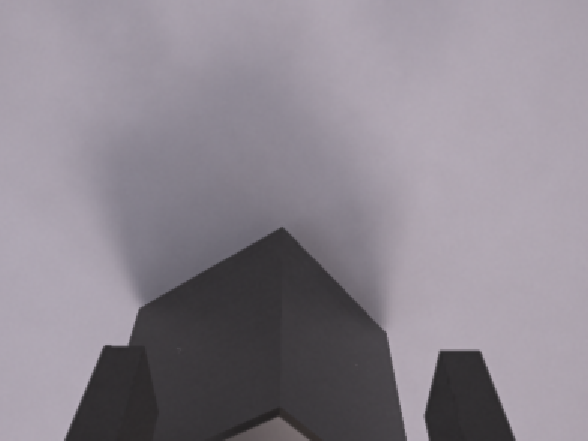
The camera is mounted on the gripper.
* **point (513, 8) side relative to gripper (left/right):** right
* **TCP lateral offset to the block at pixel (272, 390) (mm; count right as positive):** -4
